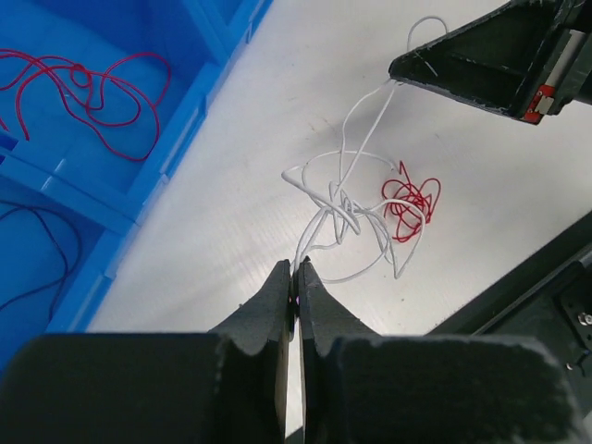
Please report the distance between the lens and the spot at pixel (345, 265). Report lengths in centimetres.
34.7cm
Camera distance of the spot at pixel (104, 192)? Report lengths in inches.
8.9in
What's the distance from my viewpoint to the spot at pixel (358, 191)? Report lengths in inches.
14.2in
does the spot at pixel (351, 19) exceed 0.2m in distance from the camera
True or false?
true
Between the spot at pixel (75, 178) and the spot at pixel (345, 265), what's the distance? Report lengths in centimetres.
23.2cm
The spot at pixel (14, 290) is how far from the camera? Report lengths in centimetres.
27.6cm
